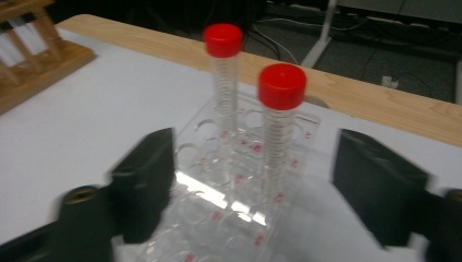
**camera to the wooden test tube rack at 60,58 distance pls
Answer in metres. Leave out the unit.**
0.324

